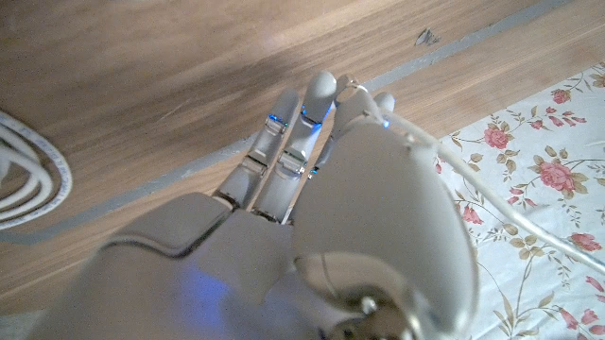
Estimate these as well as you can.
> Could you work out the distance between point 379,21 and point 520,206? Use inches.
It comes to 18.6 in.
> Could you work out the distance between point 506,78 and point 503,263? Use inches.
It comes to 11.9 in.
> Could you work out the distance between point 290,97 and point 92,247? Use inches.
It comes to 12.4 in.
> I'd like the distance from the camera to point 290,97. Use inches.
Around 5.4 in.
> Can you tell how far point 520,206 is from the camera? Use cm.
Depth: 41.2 cm.
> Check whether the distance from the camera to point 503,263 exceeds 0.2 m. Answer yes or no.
yes
